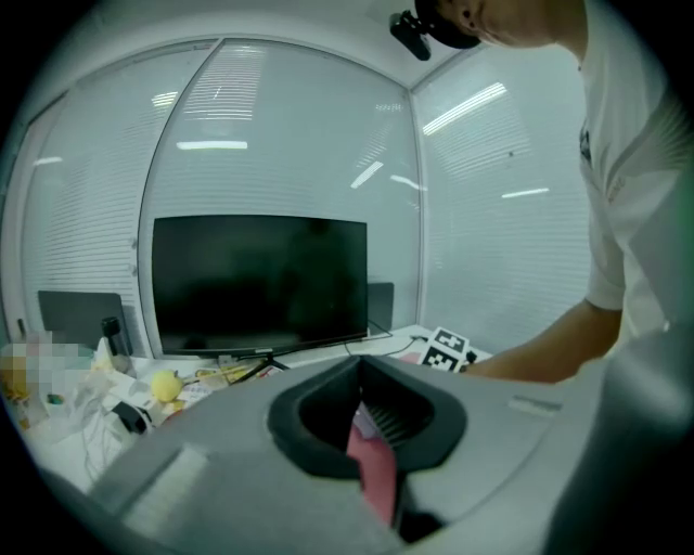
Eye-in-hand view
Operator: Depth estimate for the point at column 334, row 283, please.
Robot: 19.0 inches
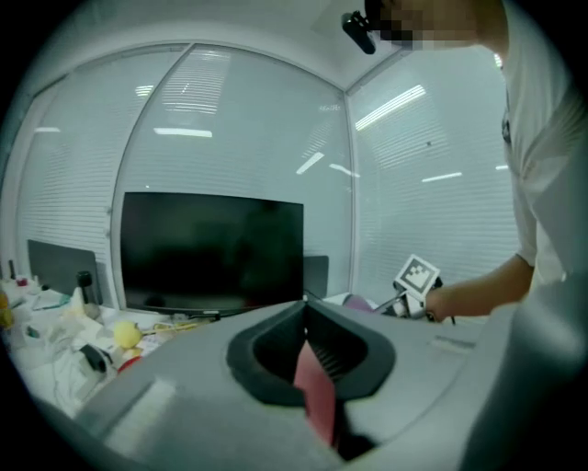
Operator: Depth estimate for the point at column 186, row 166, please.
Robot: 18.2 inches
